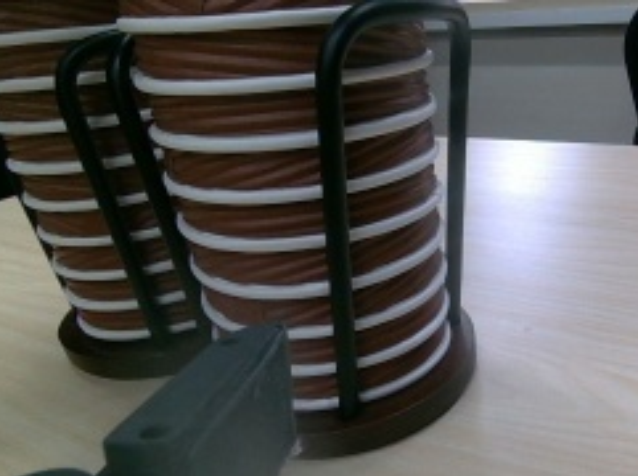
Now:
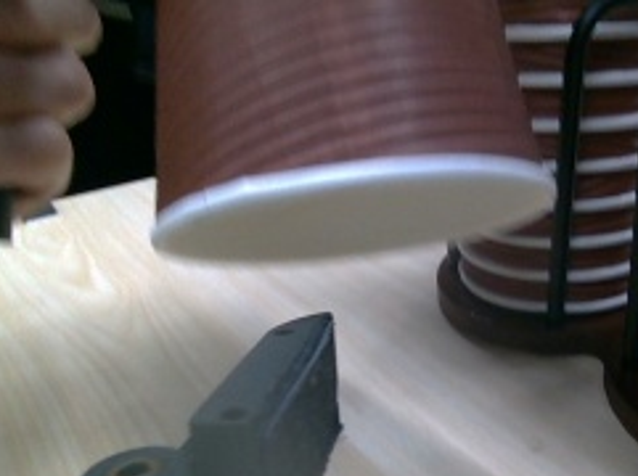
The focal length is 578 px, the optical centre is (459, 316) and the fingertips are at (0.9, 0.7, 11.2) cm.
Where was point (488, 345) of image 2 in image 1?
[108, 380]
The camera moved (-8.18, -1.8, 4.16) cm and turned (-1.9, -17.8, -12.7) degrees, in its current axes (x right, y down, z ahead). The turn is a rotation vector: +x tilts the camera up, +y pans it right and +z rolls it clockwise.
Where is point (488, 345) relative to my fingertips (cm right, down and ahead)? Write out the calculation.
Same point in image 1: (108, 380)
Lens distortion: small
Without the rotation = (108, 380) rotated by (1.9, 17.8, 12.7) degrees = (317, 303)
Shift in x = 317 − 488 = -171 px
Pixels from centre = 317 − 459 = -142 px
Depth = (focal length × move right − pixels from centre × move ahead) ÷ shift = (578 × (-8.18) − (-142) × 4.16) ÷ (-171) = (-4728.04 − (-590.72)) ÷ (-171) = -4137.32 ÷ (-171) = 24.2 cm
Right of the camera = (x − centre x) × depth ÷ focal length = (488 − 459) × 24.2 ÷ 578 = 1.2 cm
Down from the camera = (y − centre y) × depth ÷ focal length = (345 − 316) × 24.2 ÷ 578 = 1.2 cm
Offset = (right, down, depth) − fingertips = (1.2, 1.2, 24.2) − (0.9, 0.7, 11.2) = (0.3, 0.5, 13.0) cm
Between the fingers? no
